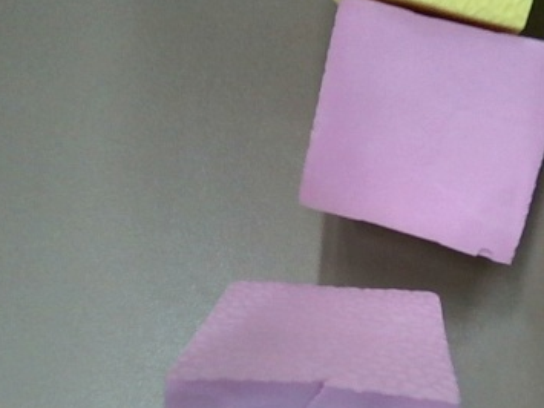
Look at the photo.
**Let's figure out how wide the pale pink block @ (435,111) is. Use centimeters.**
About 6.3 cm.

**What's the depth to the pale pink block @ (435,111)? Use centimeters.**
About 16.1 cm.

